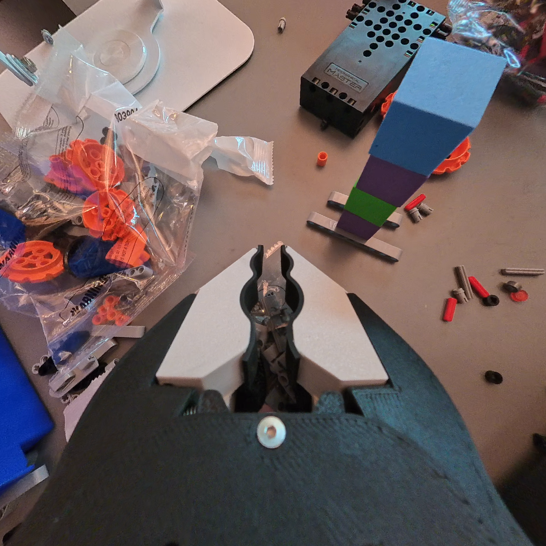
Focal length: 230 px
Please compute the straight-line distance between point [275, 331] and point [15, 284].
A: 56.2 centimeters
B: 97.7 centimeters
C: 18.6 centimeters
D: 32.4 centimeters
C: 18.6 centimeters
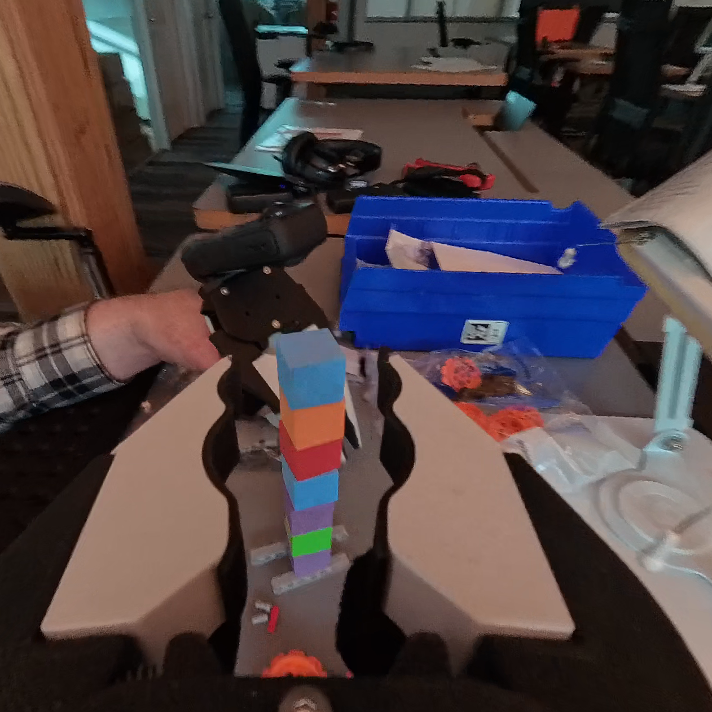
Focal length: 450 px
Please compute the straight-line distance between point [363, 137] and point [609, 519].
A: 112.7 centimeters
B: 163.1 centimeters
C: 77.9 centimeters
A: 112.7 centimeters
